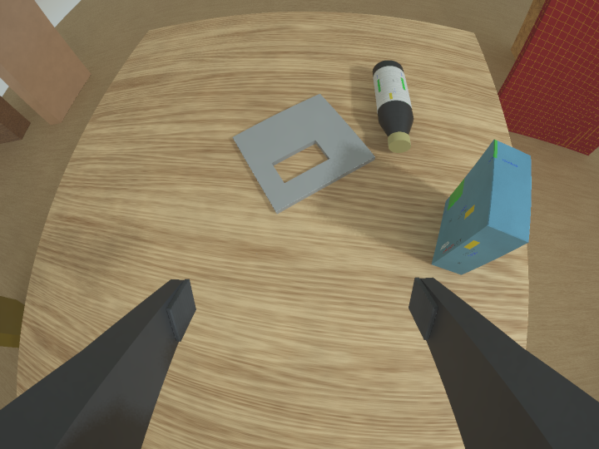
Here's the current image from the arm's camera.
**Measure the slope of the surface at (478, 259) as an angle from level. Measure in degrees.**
Around 90 degrees.

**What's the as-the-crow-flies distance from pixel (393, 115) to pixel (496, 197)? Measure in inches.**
Around 7.7 in.

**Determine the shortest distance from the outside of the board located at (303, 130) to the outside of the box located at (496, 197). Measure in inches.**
Around 4.3 in.

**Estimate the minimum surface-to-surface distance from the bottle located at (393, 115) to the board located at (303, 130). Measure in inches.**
Around 0.8 in.

